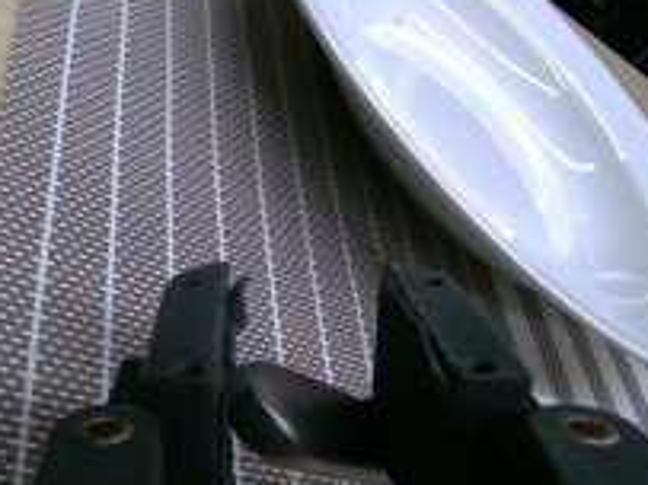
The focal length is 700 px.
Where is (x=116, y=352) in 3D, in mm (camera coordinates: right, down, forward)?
(-37, 19, 118)

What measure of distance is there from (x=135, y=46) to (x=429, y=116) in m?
0.115

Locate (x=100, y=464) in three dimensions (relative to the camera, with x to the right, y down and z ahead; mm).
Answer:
(-21, 21, 62)

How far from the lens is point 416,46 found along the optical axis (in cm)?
27.9

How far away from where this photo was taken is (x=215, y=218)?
156 millimetres

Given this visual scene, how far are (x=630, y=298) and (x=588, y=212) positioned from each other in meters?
0.058

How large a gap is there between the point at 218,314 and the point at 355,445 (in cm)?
2.8

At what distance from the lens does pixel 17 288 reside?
0.112m

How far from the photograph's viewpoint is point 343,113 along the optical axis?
0.736ft

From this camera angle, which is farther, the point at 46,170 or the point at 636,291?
the point at 636,291

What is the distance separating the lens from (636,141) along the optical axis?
303 millimetres

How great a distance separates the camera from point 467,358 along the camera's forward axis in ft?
0.262

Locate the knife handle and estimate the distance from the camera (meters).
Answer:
[298,425], 0.094 meters

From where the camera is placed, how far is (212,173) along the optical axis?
0.538 ft

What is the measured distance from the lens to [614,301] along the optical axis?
222mm

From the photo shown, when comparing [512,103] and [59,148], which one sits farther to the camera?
[512,103]

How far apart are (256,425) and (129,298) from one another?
0.046 m

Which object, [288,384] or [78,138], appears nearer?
[288,384]
